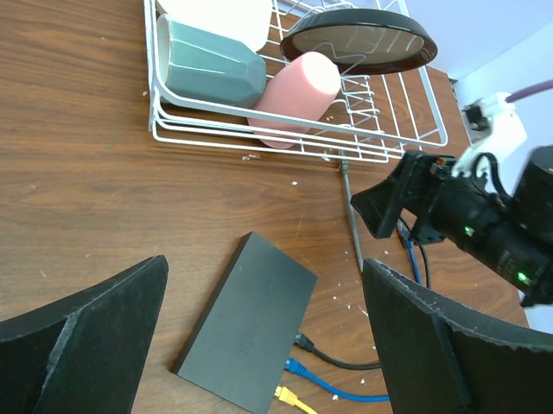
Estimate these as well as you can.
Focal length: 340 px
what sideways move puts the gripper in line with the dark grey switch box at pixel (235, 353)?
3.7cm to the left to line up with the dark grey switch box.
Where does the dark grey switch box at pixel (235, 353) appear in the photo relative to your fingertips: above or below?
In the photo, the dark grey switch box at pixel (235, 353) is below the fingertips.
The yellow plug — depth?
The depth is 34.6cm.
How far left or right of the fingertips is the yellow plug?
Estimate: 0.9cm to the right.
